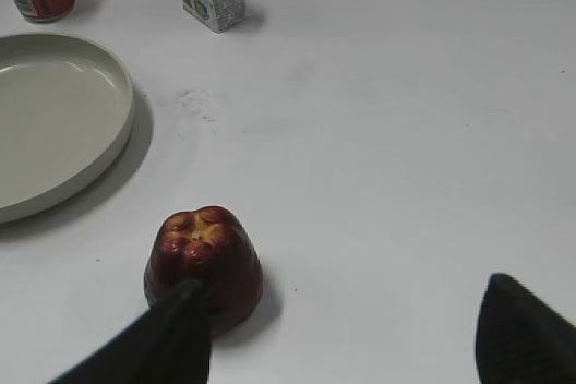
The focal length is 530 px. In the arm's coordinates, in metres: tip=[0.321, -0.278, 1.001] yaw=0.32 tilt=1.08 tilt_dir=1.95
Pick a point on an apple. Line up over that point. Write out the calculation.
Apple: at (205, 263)
Spot straight below the gripper: below the picture
Offset right in the picture ≈ -0.093 m
Offset up in the picture ≈ 0.108 m
Picture right, in the arm's axes = (cos(yaw), sin(yaw)) = (cos(0.32), sin(0.32)) = (0.949, 0.315)
Picture up, in the arm's axes = (-sin(yaw), cos(yaw)) = (-0.315, 0.949)
Move = offset right × picture right + offset up × picture up = -0.093 × (0.949, 0.315) + 0.108 × (-0.315, 0.949) = (-0.122, 0.073) m
Goal = tip + move = (0.321, -0.278) + (-0.122, 0.073) = (0.199, -0.205) m
Length of the move = √((-0.122)² + 0.073²) = 0.142 m
Lined up to begin with (within 0.02 m)? 0.142 ≥ 0.02, so no
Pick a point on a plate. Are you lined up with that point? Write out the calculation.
Plate: at (55, 120)
Spot straight below the gripper: below the picture
Offset right in the picture ≈ -0.273 m
Offset up in the picture ≈ 0.299 m
Picture right, in the arm's axes = (cos(yaw), sin(yaw)) = (cos(0.32), sin(0.32)) = (0.949, 0.315)
Picture up, in the arm's axes = (-sin(yaw), cos(yaw)) = (-0.315, 0.949)
Move = offset right × picture right + offset up × picture up = -0.273 × (0.949, 0.315) + 0.299 × (-0.315, 0.949) = (-0.353, 0.198) m
Goal = tip + move = (0.321, -0.278) + (-0.353, 0.198) = (-0.032, -0.080) m
Length of the move = √((-0.353)² + 0.198²) = 0.405 m
Lined up (within 0.02 m)? 0.405 ≥ 0.02, so no
